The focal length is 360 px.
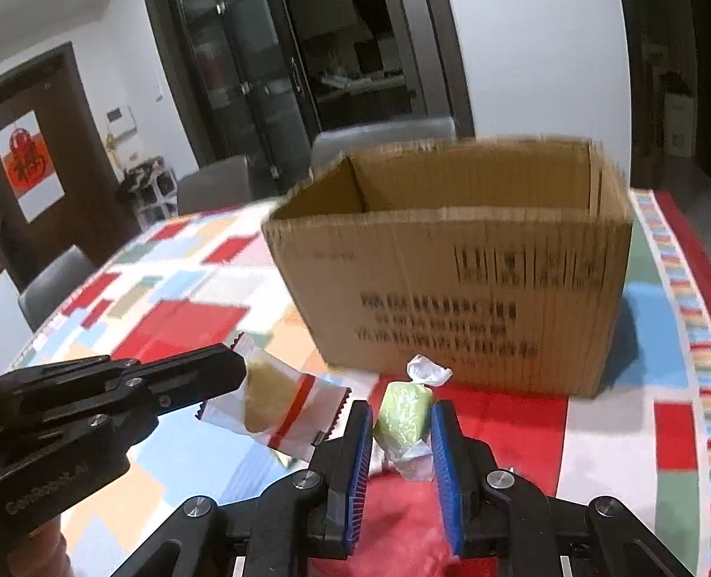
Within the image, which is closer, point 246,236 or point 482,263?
point 482,263

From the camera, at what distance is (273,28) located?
1.347 meters

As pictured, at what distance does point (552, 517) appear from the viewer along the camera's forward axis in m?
0.056

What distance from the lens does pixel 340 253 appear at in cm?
22.7

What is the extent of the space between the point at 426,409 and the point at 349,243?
125mm

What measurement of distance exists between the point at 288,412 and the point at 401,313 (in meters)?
0.110

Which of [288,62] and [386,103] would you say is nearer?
[288,62]

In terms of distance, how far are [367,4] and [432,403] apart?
393.0cm

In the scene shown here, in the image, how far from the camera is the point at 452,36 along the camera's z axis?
1.022m

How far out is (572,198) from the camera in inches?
10.45

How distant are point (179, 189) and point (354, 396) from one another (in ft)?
3.424

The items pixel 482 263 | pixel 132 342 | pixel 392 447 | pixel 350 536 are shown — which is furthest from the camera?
pixel 132 342

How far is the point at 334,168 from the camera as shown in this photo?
1.062ft

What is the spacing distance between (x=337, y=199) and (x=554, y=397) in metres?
0.251

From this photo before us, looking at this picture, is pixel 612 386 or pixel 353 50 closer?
pixel 612 386

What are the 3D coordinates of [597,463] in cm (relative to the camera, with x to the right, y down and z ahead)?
(15.5, 11.4, 17.8)

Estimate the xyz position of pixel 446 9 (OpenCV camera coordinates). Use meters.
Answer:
(0.275, -0.982, 0.960)

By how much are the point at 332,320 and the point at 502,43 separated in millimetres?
1208

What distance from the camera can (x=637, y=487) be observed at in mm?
152

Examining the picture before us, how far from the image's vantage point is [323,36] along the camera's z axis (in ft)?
10.544

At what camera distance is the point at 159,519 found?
0.237 metres

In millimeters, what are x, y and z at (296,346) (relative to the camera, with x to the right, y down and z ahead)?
(-62, 59, 371)

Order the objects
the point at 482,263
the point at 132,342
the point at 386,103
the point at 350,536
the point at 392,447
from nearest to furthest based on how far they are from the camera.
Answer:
the point at 350,536 → the point at 392,447 → the point at 482,263 → the point at 132,342 → the point at 386,103
